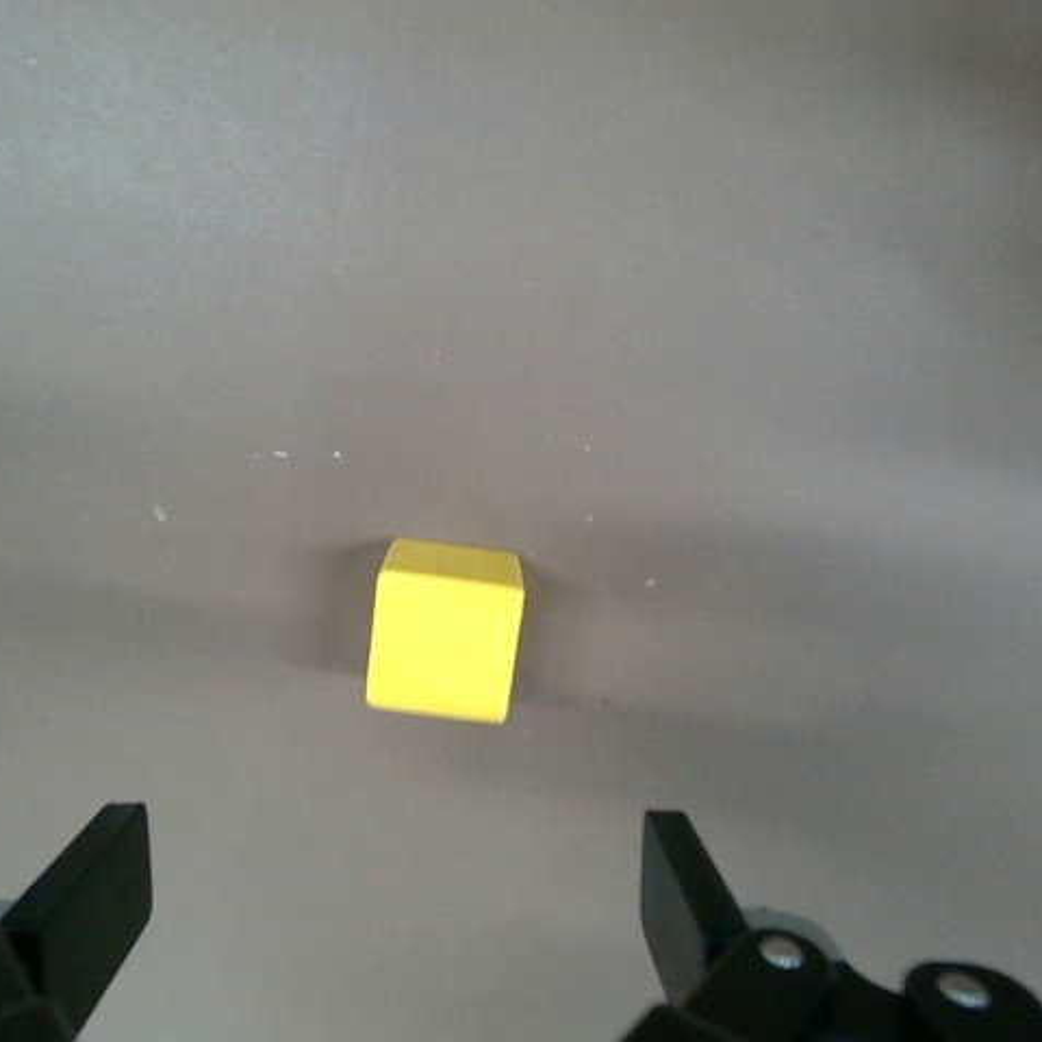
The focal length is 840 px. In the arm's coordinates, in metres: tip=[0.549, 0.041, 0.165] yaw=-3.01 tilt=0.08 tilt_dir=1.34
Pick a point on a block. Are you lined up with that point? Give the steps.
Block: at (448, 630)
Where the gripper would land: (434, 628)
Error right in the picture ≈ 0.005 m
Error up in the picture ≈ -0.001 m
Picture right, in the arm's axes = (cos(yaw), sin(yaw)) = (cos(-3.01), sin(-3.01)) = (-0.991, -0.131)
Picture up, in the arm's axes = (-sin(yaw), cos(yaw)) = (0.131, -0.991)
Move = error right × picture right + error up × picture up = 0.005 × (-0.991, -0.131) + (-0.001) × (0.131, -0.991) = (-0.005, 0.000) m
Target = tip + move = (0.549, 0.041) + (-0.005, 0.000) = (0.544, 0.041) m
Length of the move = √((-0.005)² + 0.000²) = 0.005 m
Lined up (within 0.02 m)? 0.005 < 0.02, so yes
